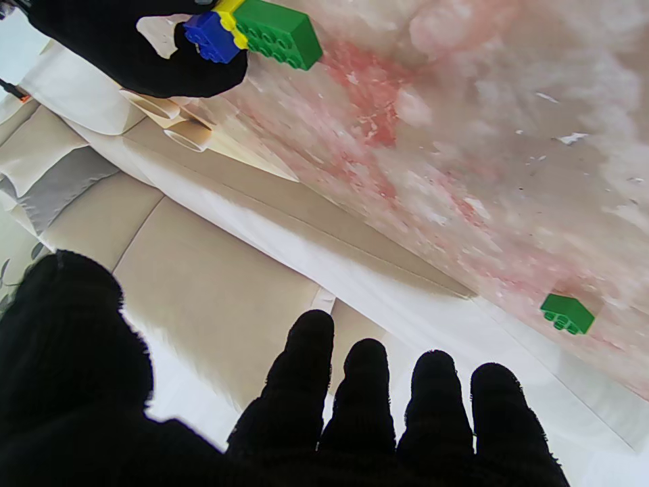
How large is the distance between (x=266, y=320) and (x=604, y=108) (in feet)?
1.65

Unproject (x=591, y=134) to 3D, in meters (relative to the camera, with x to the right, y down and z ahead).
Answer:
(0.130, -0.053, 0.175)

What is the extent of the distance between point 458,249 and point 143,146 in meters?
0.66

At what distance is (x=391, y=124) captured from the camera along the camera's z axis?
290 mm

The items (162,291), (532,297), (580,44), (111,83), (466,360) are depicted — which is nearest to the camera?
(580,44)

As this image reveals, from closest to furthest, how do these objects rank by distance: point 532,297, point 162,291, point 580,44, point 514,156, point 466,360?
1. point 580,44
2. point 514,156
3. point 532,297
4. point 466,360
5. point 162,291

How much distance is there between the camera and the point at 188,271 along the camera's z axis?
0.64 m

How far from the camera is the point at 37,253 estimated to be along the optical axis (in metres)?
0.72

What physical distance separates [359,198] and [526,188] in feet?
0.89

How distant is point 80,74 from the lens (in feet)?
3.01

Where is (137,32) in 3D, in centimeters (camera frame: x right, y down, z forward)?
(-15.0, -16.8, 30.2)

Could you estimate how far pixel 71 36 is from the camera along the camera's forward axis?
291 millimetres

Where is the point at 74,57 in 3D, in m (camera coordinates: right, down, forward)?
(-0.621, -0.462, 0.938)

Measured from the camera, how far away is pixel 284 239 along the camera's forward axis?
618mm

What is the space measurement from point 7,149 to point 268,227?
2.296ft

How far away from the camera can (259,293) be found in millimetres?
596

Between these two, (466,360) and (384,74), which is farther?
(466,360)

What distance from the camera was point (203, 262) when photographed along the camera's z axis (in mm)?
637

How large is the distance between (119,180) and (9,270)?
26.7 centimetres

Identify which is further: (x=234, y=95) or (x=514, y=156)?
(x=234, y=95)

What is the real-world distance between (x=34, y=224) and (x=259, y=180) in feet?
1.53

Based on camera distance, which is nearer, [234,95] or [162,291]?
[234,95]

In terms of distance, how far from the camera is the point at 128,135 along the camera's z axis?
0.80 metres
